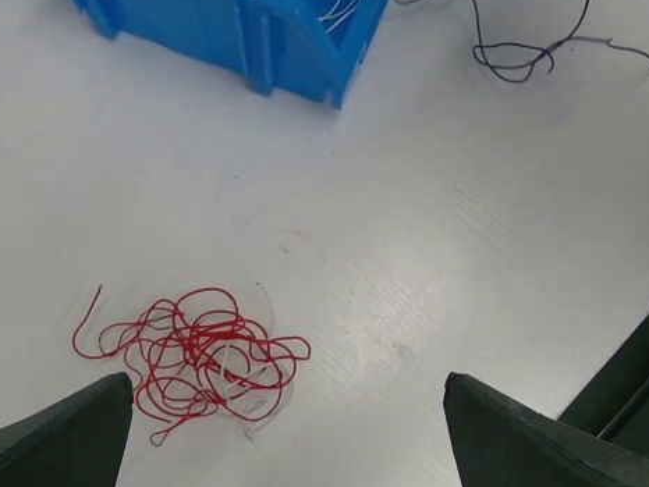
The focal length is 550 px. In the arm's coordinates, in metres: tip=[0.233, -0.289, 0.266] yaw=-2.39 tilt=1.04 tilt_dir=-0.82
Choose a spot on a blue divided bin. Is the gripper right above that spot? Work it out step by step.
Blue divided bin: at (259, 29)
Spot straight below the gripper: (293, 399)
Gap right in the picture ≈ -0.020 m
Gap up in the picture ≈ 0.231 m
Picture right, in the arm's axes = (cos(yaw), sin(yaw)) = (cos(-2.39), sin(-2.39)) = (-0.731, -0.683)
Picture up, in the arm's axes = (-sin(yaw), cos(yaw)) = (0.683, -0.731)
Move = gap right × picture right + gap up × picture up = -0.020 × (-0.731, -0.683) + 0.231 × (0.683, -0.731) = (0.172, -0.155) m
Goal = tip + move = (0.233, -0.289) + (0.172, -0.155) = (0.405, -0.444) m
Distance to move = √(0.172² + (-0.155)²) = 0.232 m
Lined up (within 0.02 m)? 0.232 ≥ 0.02, so no
